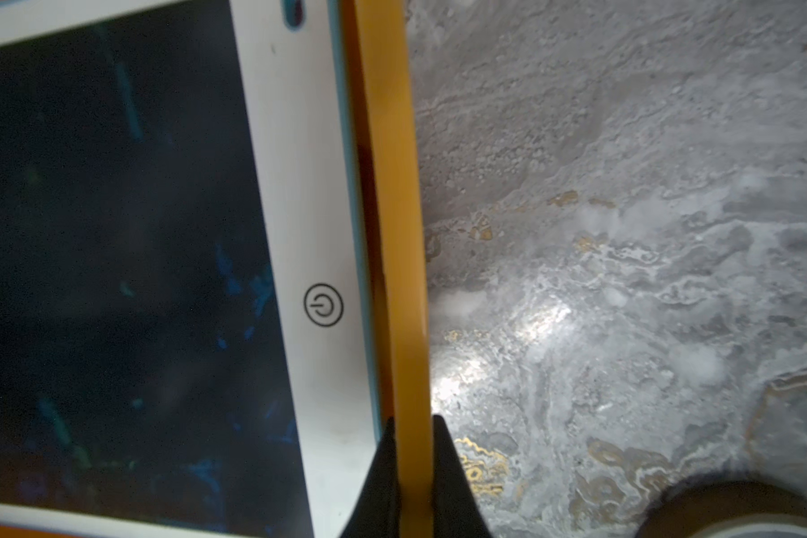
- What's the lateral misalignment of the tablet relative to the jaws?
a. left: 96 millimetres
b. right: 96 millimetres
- a
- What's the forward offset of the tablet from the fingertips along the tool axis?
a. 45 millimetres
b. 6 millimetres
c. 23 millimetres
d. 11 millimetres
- c
